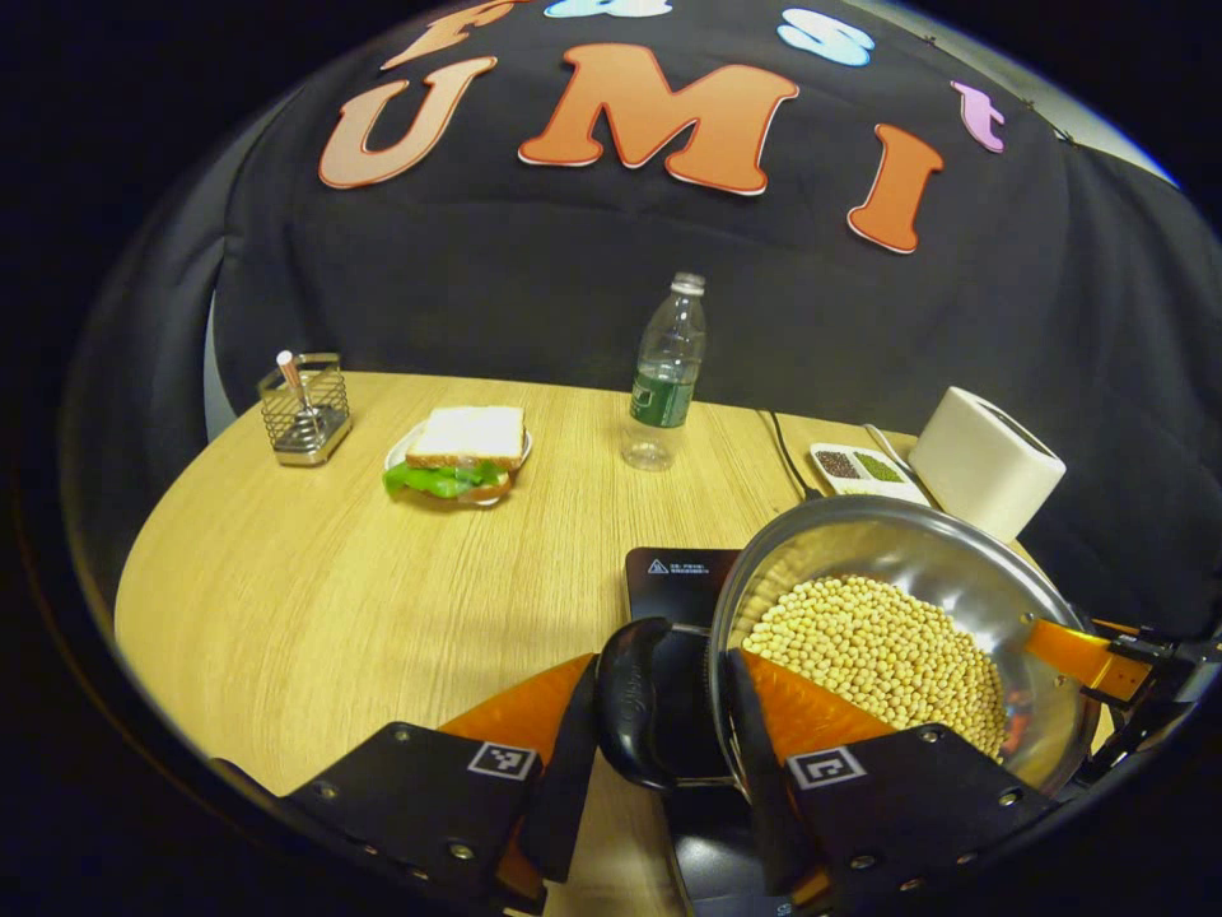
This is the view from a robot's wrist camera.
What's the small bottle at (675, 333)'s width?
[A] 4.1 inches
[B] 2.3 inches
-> B
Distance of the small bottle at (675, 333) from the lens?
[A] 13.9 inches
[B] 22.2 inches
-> A
